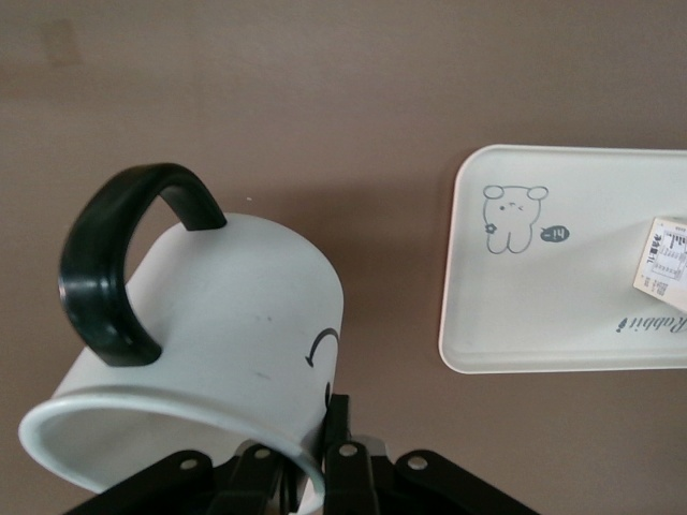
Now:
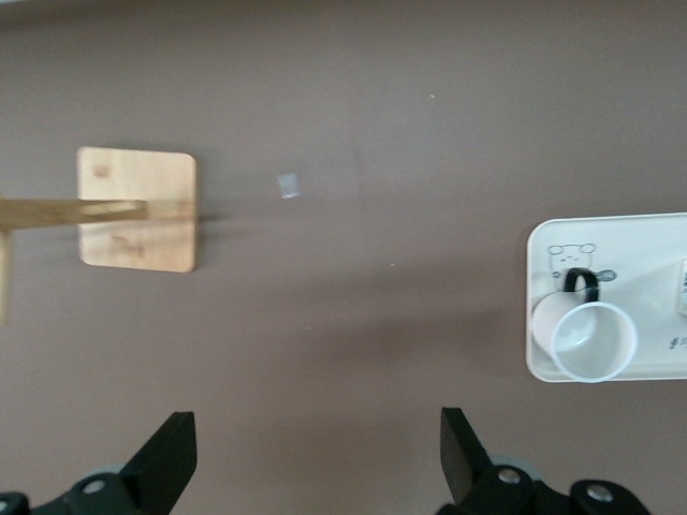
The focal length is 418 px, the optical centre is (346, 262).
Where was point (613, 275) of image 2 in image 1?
[564, 233]
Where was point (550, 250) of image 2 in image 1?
[486, 192]
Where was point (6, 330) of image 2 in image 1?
out of view
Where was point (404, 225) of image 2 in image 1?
[268, 136]
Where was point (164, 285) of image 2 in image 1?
out of view
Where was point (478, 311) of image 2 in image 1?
[376, 275]
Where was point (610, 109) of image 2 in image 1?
out of view
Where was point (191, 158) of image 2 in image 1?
out of view
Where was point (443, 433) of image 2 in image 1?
on the gripper
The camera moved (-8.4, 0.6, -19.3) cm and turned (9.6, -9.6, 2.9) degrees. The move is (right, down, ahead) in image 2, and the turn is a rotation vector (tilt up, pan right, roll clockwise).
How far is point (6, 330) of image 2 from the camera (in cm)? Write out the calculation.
Match in image 1: out of view, so can't triangulate
Depth ≈ 61.2 cm
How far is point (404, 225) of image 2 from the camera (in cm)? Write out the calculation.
Match in image 1: (268, 136)
Lens distortion: small
Without the rotation = (268, 136) rotated by (-9.6, 9.6, -2.9) degrees = (336, 213)
Shift in x = 336 - 404 = -68 px
Pixels from centre = 336 - 346 = -10 px
Depth = (focal length × move right - pixels from centre × move ahead) / shift = (418 × (-8.4) - (-10) × (-19.3)) / (-68) = (-3511.2 - 193) / (-68) = -3704.2 / (-68) = 54.5 cm
